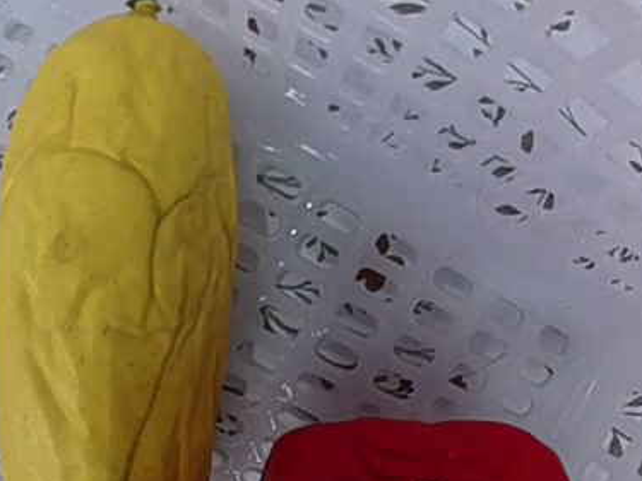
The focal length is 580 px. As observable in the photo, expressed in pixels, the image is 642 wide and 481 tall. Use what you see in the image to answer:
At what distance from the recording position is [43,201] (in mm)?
88

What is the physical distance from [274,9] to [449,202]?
5.7cm

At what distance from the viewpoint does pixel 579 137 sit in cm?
8.2

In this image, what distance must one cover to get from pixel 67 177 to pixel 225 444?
8.4 cm

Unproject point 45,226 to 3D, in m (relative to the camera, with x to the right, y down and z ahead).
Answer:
(-0.045, -0.003, 0.088)

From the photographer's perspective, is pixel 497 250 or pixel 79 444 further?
pixel 497 250

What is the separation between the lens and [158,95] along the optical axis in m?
0.096

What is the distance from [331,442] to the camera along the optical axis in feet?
0.321

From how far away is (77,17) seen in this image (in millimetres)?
134

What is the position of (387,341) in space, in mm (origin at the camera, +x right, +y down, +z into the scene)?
(16, 25, 142)

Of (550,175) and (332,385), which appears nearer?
(550,175)

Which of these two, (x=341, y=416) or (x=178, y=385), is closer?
(x=178, y=385)

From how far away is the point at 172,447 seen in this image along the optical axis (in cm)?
9.5

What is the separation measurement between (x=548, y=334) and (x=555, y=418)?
2.4 centimetres

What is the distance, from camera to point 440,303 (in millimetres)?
143

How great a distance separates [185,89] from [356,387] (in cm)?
8.3

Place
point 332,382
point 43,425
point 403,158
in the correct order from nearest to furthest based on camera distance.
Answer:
point 43,425, point 403,158, point 332,382

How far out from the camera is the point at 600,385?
14.1 centimetres

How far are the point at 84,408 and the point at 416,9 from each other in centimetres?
7.9

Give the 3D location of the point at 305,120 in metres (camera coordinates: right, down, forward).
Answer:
(-0.004, -0.026, 0.124)

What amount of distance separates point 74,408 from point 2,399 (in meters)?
0.015

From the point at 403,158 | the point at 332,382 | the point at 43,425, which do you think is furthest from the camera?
the point at 332,382

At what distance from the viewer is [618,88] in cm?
6.7
